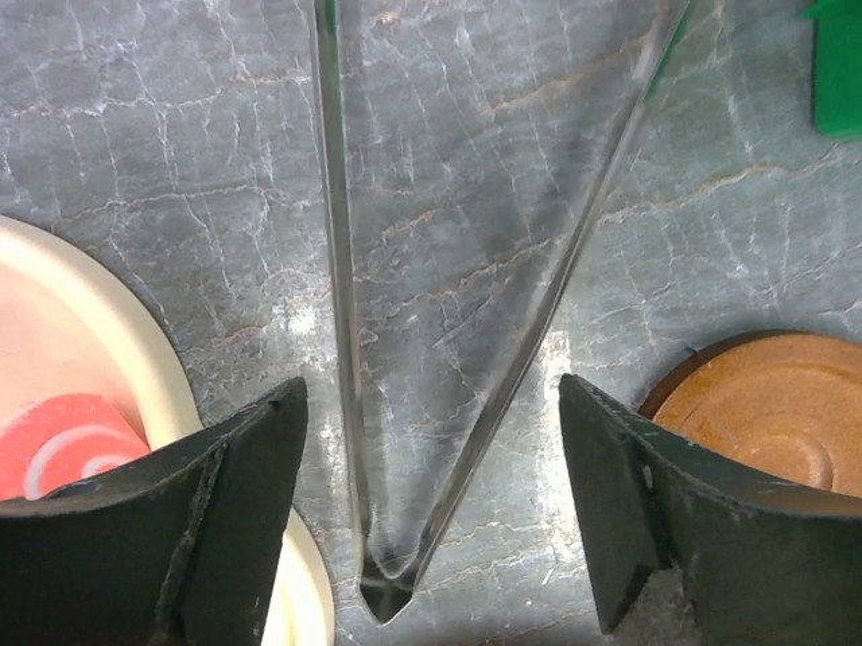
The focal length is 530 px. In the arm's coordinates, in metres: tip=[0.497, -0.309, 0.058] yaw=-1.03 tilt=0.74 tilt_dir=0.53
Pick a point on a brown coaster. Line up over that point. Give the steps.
Brown coaster: pixel (773, 403)
Spot straight below the gripper: (432, 365)
Error right in the picture ≈ 0.119 m
Error up in the picture ≈ -0.012 m
Picture right, in the arm's axes = (cos(yaw), sin(yaw)) = (cos(-1.03), sin(-1.03)) = (0.515, -0.857)
Picture up, in the arm's axes = (-sin(yaw), cos(yaw)) = (0.857, 0.515)
Move = error right × picture right + error up × picture up = 0.119 × (0.515, -0.857) + (-0.012) × (0.857, 0.515) = (0.051, -0.108) m
Goal = tip + move = (0.497, -0.309) + (0.051, -0.108) = (0.548, -0.417) m
Distance to move = √(0.051² + (-0.108)²) = 0.119 m
Already lined up (within 0.02 m)? 0.119 ≥ 0.02, so no
